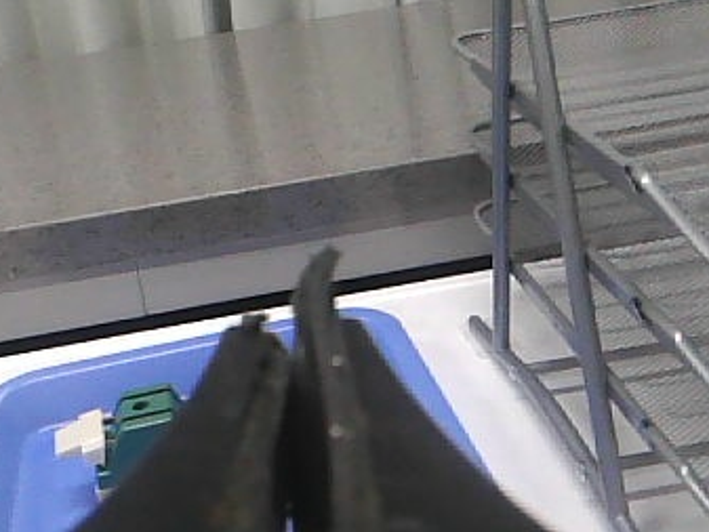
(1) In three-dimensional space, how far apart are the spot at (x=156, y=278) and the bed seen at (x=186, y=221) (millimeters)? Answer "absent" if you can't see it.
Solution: absent
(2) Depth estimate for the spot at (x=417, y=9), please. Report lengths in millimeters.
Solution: 1259 mm.
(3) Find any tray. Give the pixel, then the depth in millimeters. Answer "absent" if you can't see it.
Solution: (x=17, y=474), 598 mm
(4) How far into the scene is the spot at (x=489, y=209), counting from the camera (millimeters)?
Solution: 703 mm.
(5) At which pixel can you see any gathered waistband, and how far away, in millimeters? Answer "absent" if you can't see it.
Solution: absent
